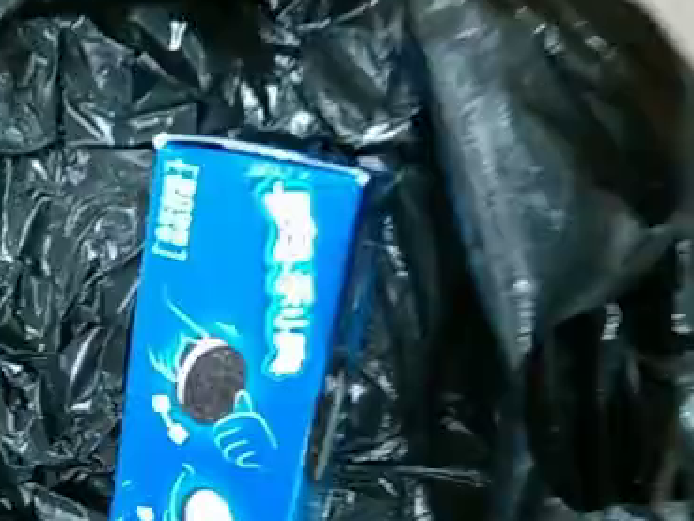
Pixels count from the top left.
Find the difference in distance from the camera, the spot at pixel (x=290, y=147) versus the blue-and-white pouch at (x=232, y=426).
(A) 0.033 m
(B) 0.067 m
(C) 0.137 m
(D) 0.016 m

A

